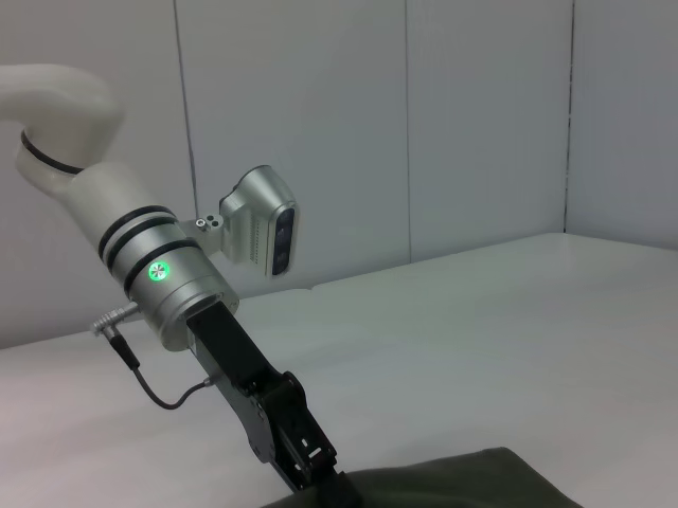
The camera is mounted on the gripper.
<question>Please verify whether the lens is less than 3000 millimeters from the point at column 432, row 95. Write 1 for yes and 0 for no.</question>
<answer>1</answer>
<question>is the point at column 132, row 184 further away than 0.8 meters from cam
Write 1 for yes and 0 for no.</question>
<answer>0</answer>
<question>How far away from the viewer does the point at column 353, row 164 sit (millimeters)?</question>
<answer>Roughly 1059 millimeters</answer>
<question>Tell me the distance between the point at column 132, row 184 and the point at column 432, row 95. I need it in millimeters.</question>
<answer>Roughly 743 millimeters</answer>
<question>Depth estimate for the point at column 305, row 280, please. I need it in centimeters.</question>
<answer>Roughly 106.2 centimeters</answer>
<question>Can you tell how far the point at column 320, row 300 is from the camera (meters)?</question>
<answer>Roughly 0.963 meters</answer>
